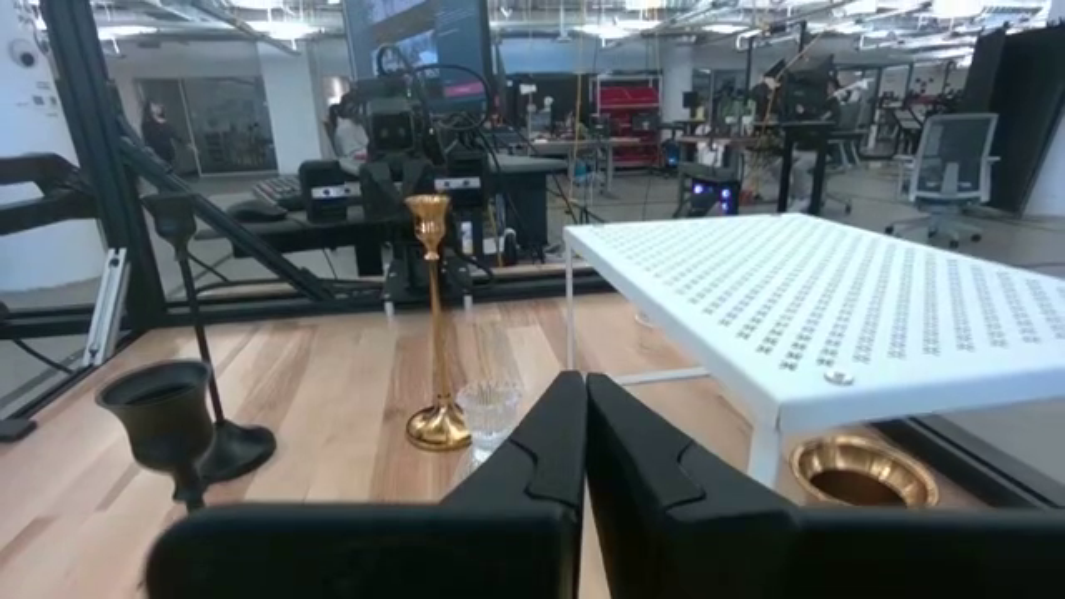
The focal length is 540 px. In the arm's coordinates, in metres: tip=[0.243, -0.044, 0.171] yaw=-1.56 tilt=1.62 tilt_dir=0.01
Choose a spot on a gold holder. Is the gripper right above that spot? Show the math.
Gold holder: pixel (852, 471)
Going straight down, the gripper lands: below the image
Gap right in the image ~ 0.072 m
Gap up in the image ~ 0.022 m
Image right, in the arm's axes = (cos(yaw), sin(yaw)) = (cos(-1.56), sin(-1.56)) = (0.011, -1.000)
Image up, in the arm's axes = (-sin(yaw), cos(yaw)) = (1.000, 0.011)
Move = gap right * image right + gap up * image up = 0.072 * (0.011, -1.000) + 0.022 * (1.000, 0.011) = (0.023, -0.072) m
Target = tip + move = (0.243, -0.044) + (0.023, -0.072) = (0.266, -0.116) m
Distance to move = sqrt(0.023**2 + (-0.072)**2) = 0.076 m
Lined up (within 0.02 m)? 0.076 >= 0.02, so no
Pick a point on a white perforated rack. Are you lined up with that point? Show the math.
White perforated rack: pixel (852, 325)
Going straight down, the gripper lands: below the image
Gap right in the image ~ 0.131 m
Gap up in the image ~ 0.128 m
Image right, in the arm's axes = (cos(yaw), sin(yaw)) = (cos(-1.56), sin(-1.56)) = (0.011, -1.000)
Image up, in the arm's axes = (-sin(yaw), cos(yaw)) = (1.000, 0.011)
Move = gap right * image right + gap up * image up = 0.131 * (0.011, -1.000) + 0.128 * (1.000, 0.011) = (0.129, -0.130) m
Target = tip + move = (0.243, -0.044) + (0.129, -0.130) = (0.372, -0.174) m
Distance to move = sqrt(0.129**2 + (-0.130)**2) = 0.183 m
Lined up (within 0.02 m)? 0.183 >= 0.02, so no
